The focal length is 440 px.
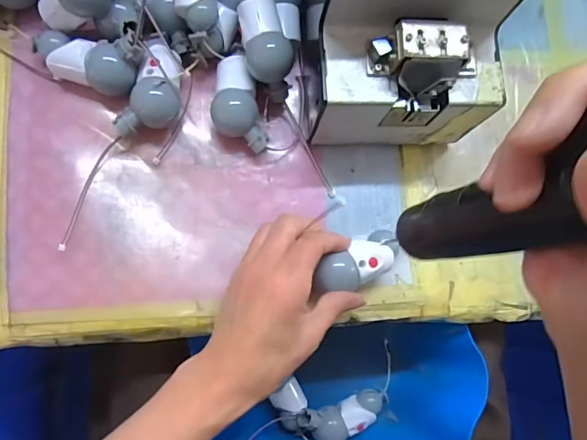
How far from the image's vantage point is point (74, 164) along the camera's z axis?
1.067 feet

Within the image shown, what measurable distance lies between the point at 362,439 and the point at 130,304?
0.26 meters

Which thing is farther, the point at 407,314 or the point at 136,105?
the point at 407,314

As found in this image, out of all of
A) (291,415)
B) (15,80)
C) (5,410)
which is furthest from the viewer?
(5,410)

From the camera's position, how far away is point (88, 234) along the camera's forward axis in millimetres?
318

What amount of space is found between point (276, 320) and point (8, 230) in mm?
209

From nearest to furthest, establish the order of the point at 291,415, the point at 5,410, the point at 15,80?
the point at 15,80 → the point at 291,415 → the point at 5,410

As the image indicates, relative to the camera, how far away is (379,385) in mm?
440

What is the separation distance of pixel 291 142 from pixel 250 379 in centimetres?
19.1

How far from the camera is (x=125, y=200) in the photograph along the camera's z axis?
32.7 cm

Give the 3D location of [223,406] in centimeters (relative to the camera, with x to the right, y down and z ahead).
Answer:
(-4.3, 11.4, 26.4)

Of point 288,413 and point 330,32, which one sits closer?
point 330,32

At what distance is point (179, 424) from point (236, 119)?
0.702 ft

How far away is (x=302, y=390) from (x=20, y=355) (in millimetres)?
323

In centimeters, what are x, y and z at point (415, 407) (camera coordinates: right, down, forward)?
(11.6, 18.0, 42.3)

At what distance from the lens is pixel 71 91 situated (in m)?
0.34

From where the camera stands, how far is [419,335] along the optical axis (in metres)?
0.43

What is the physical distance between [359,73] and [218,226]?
15.4cm

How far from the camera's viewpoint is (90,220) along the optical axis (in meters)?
0.32

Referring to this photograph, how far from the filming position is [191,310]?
0.33 metres

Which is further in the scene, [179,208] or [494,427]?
[494,427]

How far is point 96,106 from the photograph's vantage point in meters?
0.34

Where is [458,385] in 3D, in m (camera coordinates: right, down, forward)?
(0.151, 0.152, 0.406)
